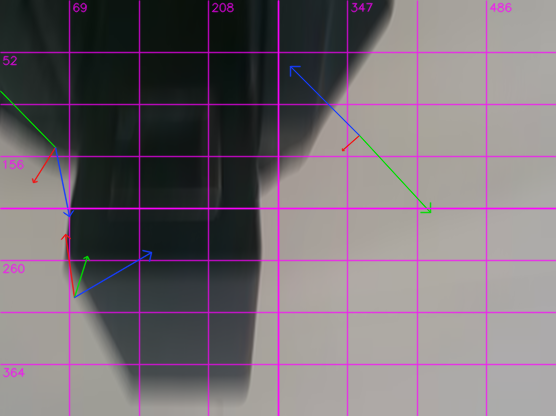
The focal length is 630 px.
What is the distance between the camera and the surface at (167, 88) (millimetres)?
Around 72 millimeters
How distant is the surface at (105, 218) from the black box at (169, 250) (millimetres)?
Around 8 millimeters
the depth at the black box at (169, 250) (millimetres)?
Around 65 millimeters
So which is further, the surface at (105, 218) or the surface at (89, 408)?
The surface at (89, 408)
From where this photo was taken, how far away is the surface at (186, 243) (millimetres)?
Around 66 millimeters
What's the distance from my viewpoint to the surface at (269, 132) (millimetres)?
Around 79 millimeters
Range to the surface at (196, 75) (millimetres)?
Around 73 millimeters
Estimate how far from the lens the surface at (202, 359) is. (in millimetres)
Around 87 millimeters
